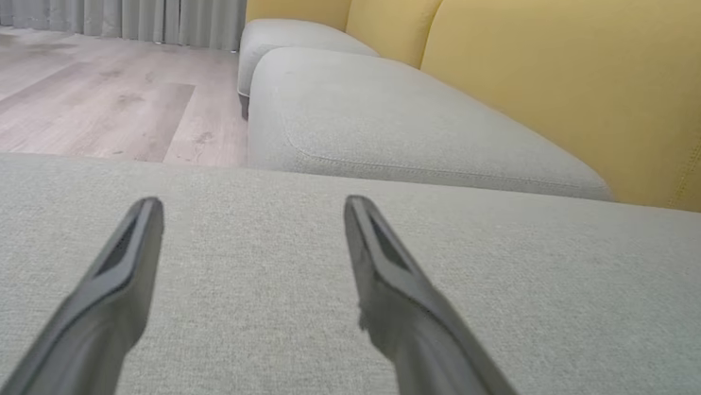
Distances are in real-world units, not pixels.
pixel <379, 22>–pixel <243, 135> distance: 36.1 inches
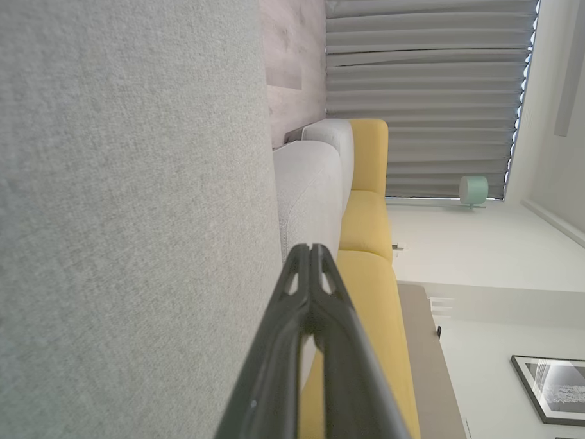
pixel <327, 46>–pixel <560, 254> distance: 113.8 inches
